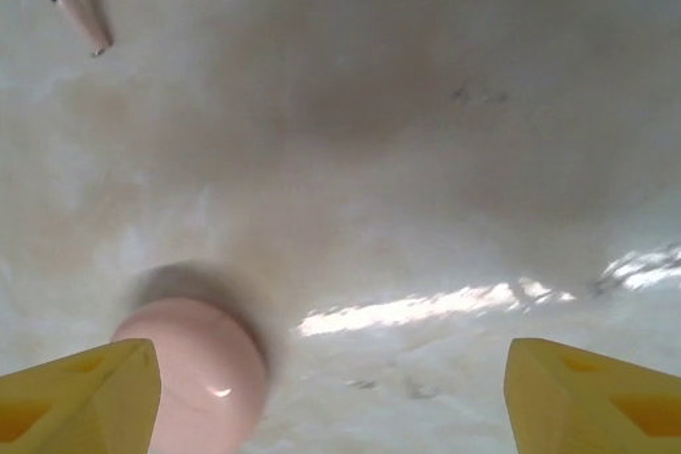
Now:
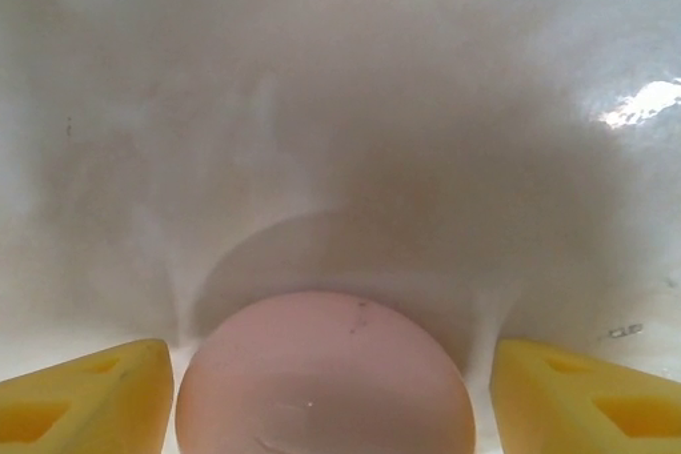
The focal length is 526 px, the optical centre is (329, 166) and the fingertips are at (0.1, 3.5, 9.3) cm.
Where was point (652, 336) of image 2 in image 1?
[379, 393]
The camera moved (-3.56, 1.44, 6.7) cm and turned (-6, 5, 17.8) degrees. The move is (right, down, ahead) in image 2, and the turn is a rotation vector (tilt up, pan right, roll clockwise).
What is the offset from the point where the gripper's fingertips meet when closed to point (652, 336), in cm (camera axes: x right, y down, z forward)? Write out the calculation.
Same point in image 1: (379, 393)
Lens distortion: small
Corrected for the turn = (379, 393) rotated by (6, -5, -17.8) degrees = (388, 312)
Shift in x = 388 - 652 = -264 px
Pixels from centre = 388 - 329 = 59 px
Depth = (focal length * move right - pixels from centre * move ahead) / shift = (526 * (-3.56) - 59 * 6.7) / (-264) = (-1872.56 - 395.3) / (-264) = -2267.86 / (-264) = 8.6 cm
Right of the camera = (x - centre x) * depth / focal length = (652 - 329) * 8.6 / 526 = 5.3 cm
Down from the camera = (y - centre y) * depth / focal length = (336 - 166) * 8.6 / 526 = 2.8 cm
From the fingertips = (right, down, depth) - fingertips = (5.3, 2.8, 8.6) - (0.1, 3.5, 9.3) = (5.2, -0.7, -0.7) cm
Between the fingers? no
